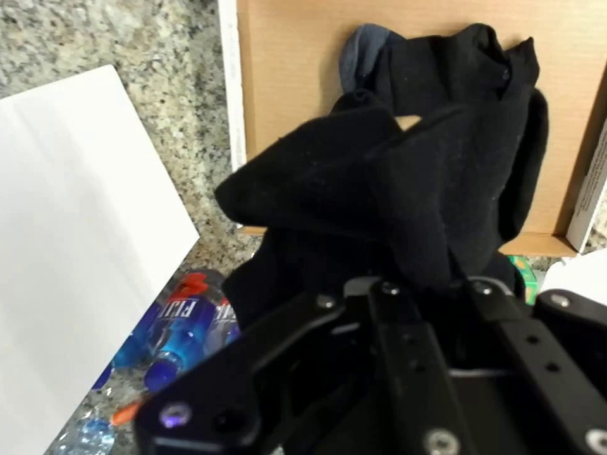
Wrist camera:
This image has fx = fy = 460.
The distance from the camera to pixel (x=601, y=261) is 55.1 centimeters.
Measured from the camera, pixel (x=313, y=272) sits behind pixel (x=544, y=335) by 7.3 centimeters.
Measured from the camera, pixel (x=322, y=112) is 51.6 centimeters away.
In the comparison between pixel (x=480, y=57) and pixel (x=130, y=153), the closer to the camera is pixel (x=480, y=57).
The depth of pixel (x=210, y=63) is 51.0 centimeters.
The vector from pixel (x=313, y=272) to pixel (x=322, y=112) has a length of 37.6 centimeters.
